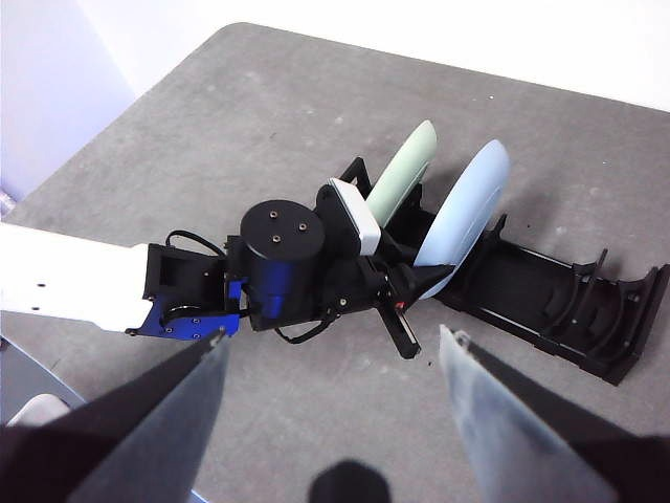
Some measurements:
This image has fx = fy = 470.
In this image, the depth of the surface at column 67, row 110 is roughly 1459 millimeters.
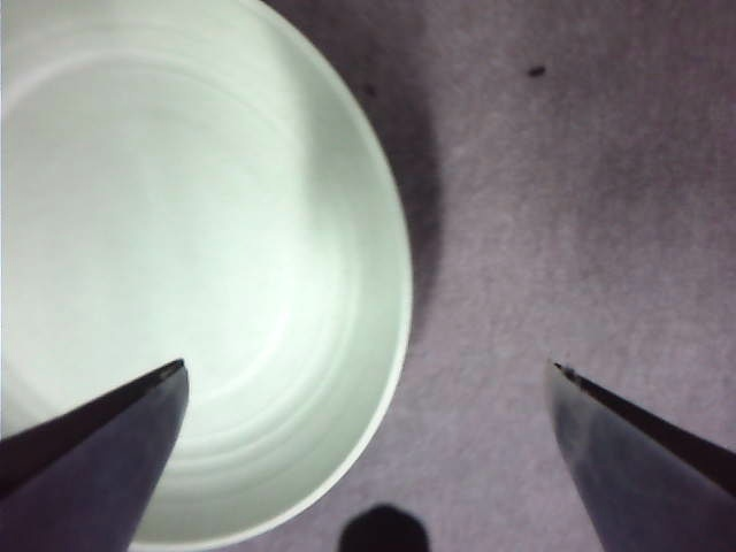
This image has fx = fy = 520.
In this image, the depth of the surface at column 236, row 262 is roughly 195 millimeters.
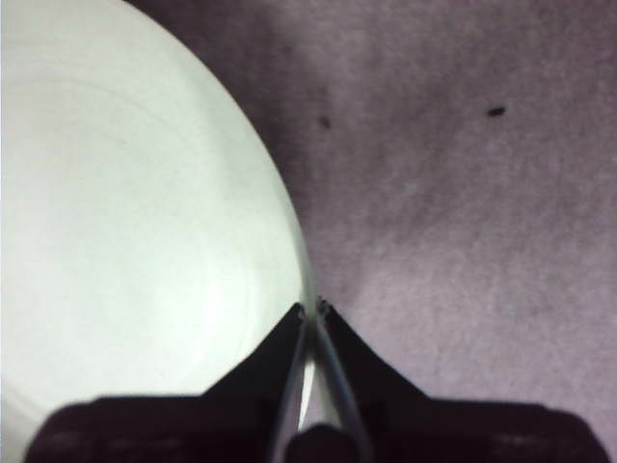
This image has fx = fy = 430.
In this image, the depth of the surface at column 285, row 442 is roughly 87 millimeters.
